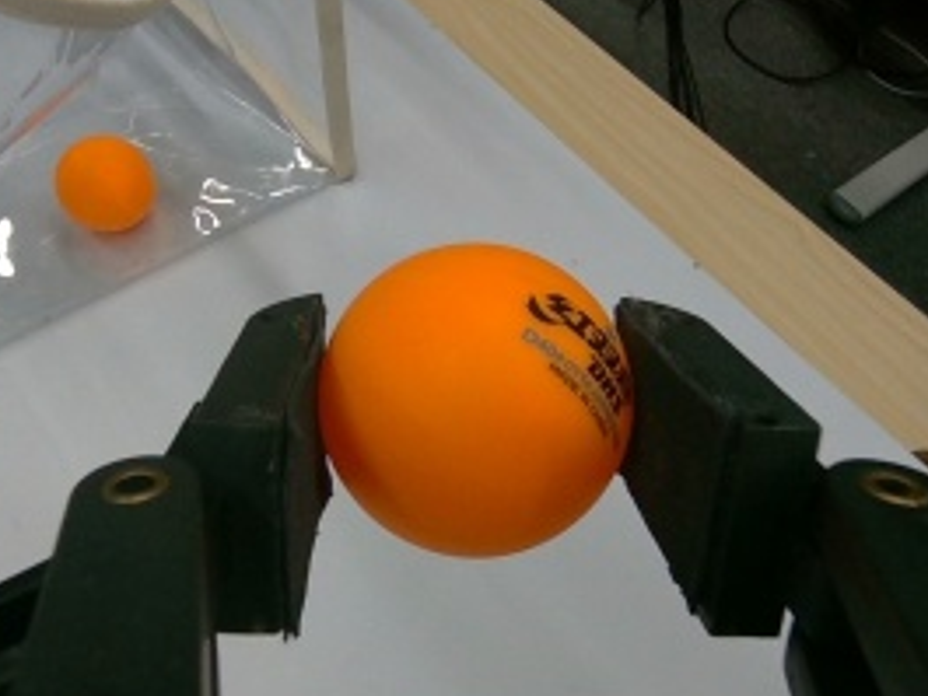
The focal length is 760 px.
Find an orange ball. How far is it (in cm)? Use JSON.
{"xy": [103, 173], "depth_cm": 30.5}
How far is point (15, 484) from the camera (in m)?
0.269
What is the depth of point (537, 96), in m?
0.438
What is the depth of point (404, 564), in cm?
26.9
